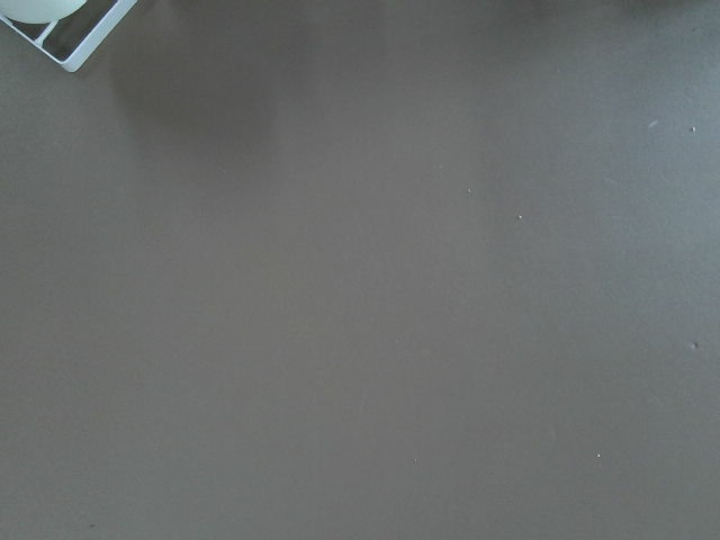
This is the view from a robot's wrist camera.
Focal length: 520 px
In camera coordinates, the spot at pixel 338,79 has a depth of 383 mm.
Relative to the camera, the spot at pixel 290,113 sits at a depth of 380 mm.
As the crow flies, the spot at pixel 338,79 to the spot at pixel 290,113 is 43 mm.
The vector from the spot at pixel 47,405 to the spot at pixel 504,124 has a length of 381 mm.
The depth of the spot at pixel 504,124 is 389 mm.
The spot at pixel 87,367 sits 361 mm from the camera.
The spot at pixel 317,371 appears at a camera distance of 370 mm.
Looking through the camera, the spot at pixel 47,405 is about 358 mm away.
